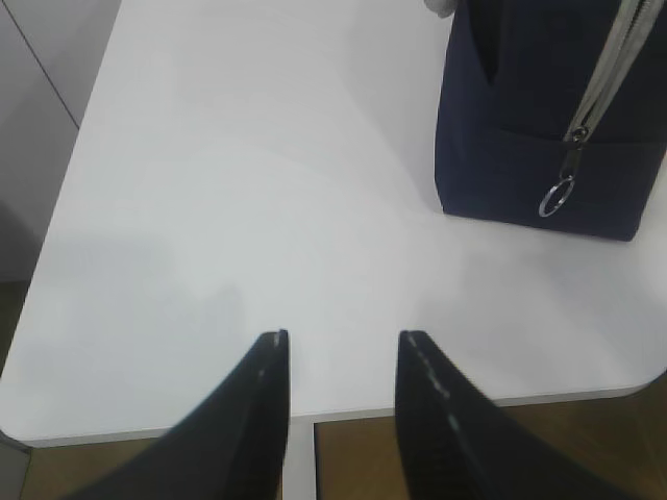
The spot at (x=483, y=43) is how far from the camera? Estimated at 32.6 centimeters.
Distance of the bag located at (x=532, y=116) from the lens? 32.3 centimeters.
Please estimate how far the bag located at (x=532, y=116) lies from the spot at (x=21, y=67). Roughly 84.2 centimeters.
